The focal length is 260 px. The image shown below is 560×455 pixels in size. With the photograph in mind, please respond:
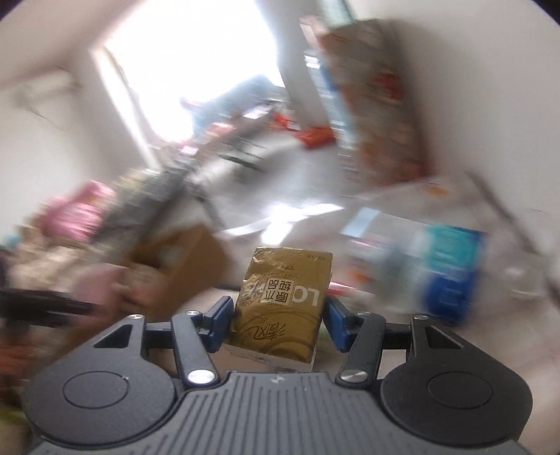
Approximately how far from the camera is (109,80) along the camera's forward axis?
7.556 feet

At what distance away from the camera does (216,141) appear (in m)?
2.516

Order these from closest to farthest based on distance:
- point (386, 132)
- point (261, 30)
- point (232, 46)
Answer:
point (386, 132), point (261, 30), point (232, 46)

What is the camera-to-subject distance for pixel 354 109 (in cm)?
65.5

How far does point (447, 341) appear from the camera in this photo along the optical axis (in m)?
0.067

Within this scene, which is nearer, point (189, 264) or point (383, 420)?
point (383, 420)

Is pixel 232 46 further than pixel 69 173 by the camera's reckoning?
Yes

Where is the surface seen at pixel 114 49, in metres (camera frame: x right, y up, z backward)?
(-2.205, 2.556, -2.259)

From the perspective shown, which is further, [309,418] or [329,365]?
[329,365]

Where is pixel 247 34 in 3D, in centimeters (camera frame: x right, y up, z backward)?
(-41.2, 271.6, -264.4)

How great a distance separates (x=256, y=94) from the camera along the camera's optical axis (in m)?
3.463

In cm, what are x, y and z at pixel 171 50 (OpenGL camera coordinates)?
(-149.8, 263.3, -269.9)

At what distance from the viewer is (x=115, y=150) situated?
2.824 metres

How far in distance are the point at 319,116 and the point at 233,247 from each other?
2.219 meters

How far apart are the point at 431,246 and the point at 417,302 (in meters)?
0.069

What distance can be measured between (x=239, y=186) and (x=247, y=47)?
2.155 m

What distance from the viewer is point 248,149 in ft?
7.677

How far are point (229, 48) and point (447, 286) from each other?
378.6cm

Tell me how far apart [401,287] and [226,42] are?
374.9 centimetres

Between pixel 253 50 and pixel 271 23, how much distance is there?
3.720 ft

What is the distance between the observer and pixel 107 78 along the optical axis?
2.275 metres

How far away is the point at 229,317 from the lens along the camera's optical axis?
0.367 feet

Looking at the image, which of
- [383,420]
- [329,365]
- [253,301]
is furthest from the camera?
[329,365]
